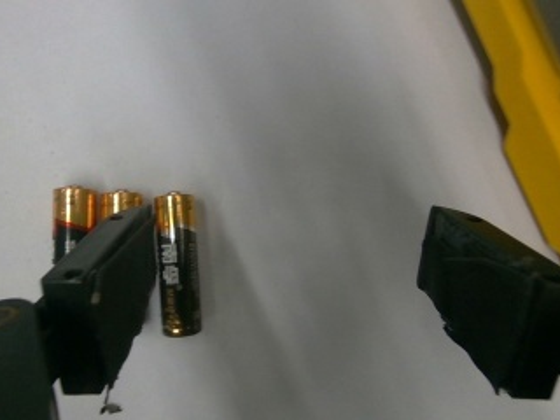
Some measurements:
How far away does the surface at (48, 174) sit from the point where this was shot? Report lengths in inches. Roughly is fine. around 5 in
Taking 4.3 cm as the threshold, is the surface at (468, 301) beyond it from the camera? yep
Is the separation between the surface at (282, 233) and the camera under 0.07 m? nope
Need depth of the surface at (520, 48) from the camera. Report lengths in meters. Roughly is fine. around 0.15 m
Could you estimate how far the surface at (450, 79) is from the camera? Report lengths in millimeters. around 175 mm
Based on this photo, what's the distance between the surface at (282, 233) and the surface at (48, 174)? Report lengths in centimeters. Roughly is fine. around 9 cm
